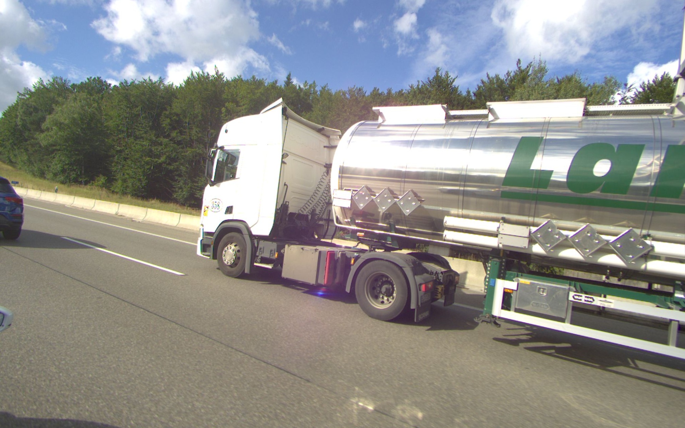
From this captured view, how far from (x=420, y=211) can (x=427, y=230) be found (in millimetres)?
551

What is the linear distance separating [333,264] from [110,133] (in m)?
83.6

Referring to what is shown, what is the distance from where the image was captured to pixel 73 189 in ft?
196

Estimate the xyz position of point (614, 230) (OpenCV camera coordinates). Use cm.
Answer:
(361, 9, 469)

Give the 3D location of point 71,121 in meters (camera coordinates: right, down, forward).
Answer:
(-48.60, -17.60, 62.77)

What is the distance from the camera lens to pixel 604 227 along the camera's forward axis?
4563 millimetres

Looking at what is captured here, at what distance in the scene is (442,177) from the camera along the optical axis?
5.58 m

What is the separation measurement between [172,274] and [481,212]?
609cm

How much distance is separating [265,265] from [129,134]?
239 feet

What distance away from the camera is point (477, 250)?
5794mm

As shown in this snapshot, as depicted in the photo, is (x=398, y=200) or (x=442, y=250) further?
(x=442, y=250)

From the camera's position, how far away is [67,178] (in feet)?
218

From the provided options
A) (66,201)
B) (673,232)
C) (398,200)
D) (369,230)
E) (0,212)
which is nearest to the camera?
(673,232)

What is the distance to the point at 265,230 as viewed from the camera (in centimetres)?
744

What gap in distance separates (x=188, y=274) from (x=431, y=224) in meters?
5.16

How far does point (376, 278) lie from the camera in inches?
269

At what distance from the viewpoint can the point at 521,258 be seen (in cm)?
545

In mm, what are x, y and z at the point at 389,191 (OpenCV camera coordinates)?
(789, -534, 6075)

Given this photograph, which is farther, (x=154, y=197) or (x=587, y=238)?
(x=154, y=197)

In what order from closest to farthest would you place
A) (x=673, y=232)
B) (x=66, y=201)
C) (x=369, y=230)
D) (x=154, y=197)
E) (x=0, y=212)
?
1. (x=673, y=232)
2. (x=369, y=230)
3. (x=0, y=212)
4. (x=66, y=201)
5. (x=154, y=197)

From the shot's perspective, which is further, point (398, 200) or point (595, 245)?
point (398, 200)

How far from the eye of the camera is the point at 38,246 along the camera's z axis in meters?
8.51

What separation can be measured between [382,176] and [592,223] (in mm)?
3064
